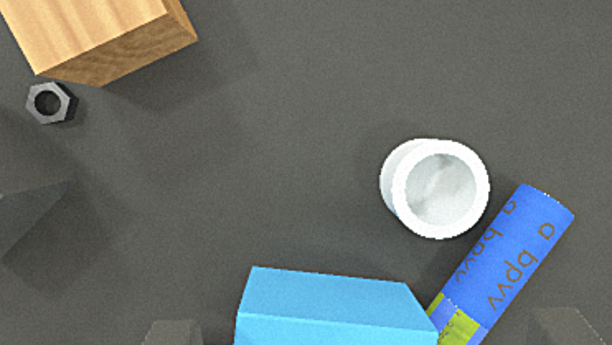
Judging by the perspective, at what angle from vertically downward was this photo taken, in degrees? ~6°
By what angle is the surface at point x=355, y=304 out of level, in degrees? ~90°
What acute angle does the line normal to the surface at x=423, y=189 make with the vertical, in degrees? ~0°
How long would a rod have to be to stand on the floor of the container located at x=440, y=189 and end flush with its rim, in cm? ~1.7 centimetres
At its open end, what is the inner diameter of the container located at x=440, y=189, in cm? ~2.4 centimetres
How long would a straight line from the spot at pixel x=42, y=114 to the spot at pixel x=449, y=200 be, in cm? ~14.4 centimetres
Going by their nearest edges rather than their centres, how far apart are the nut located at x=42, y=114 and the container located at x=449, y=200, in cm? ~11.0 centimetres
